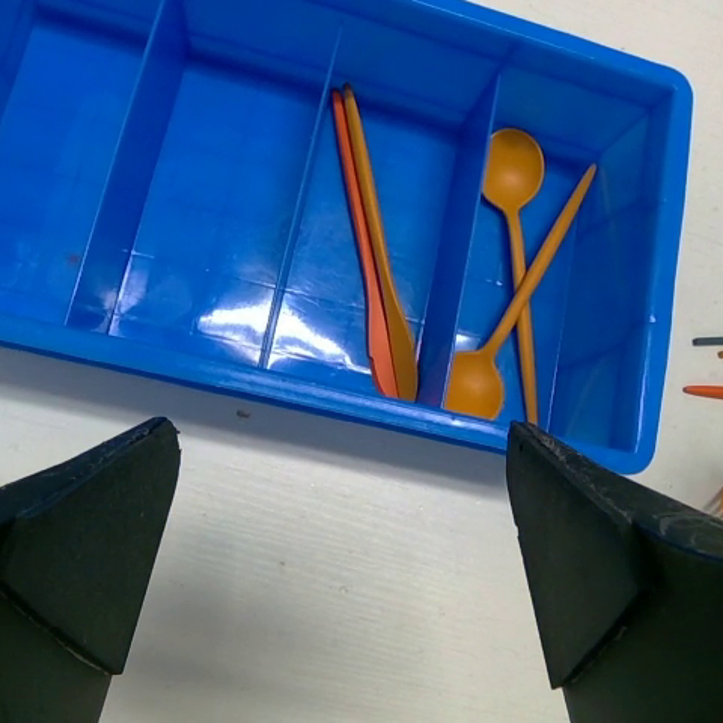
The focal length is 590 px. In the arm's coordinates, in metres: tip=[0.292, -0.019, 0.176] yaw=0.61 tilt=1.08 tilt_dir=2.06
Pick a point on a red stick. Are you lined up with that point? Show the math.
Red stick: pixel (375, 312)
Spot straight below the gripper: (288, 456)
Gap right in the image: about 0.045 m
Gap up in the image: about 0.076 m
Image right, in the arm's axes = (cos(yaw), sin(yaw)) = (cos(0.61), sin(0.61)) = (0.820, 0.573)
Image up, in the arm's axes = (-sin(yaw), cos(yaw)) = (-0.573, 0.820)
Move = gap right * image right + gap up * image up = 0.045 * (0.820, 0.573) + 0.076 * (-0.573, 0.820) = (-0.007, 0.088) m
Goal = tip + move = (0.292, -0.019) + (-0.007, 0.088) = (0.285, 0.069) m
Length of the move = sqrt((-0.007)^2 + 0.088^2) = 0.088 m
Lined up (within 0.02 m)? 0.088 >= 0.02, so no
